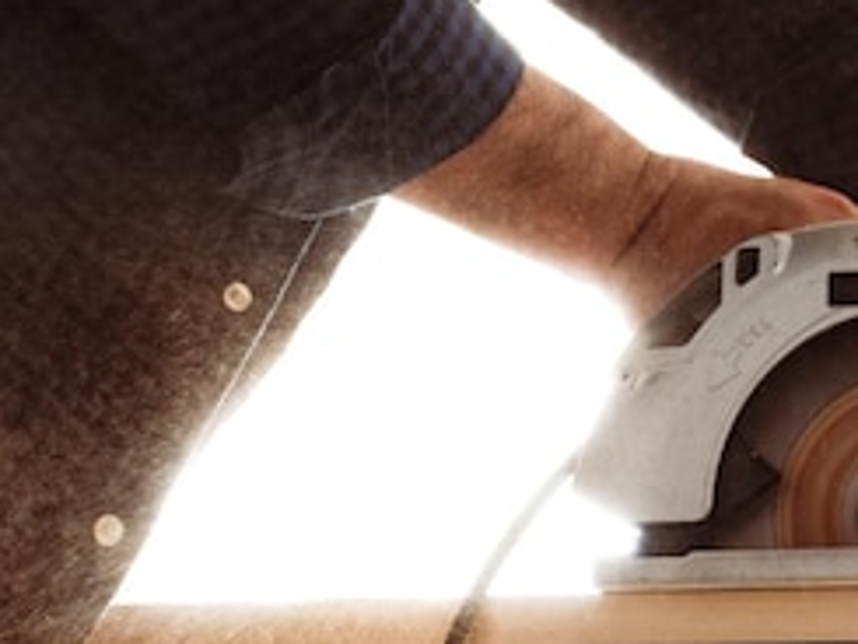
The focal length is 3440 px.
### depth of the shirt cuff @ x=383, y=106
Measure in m. Round it.
1.2 m

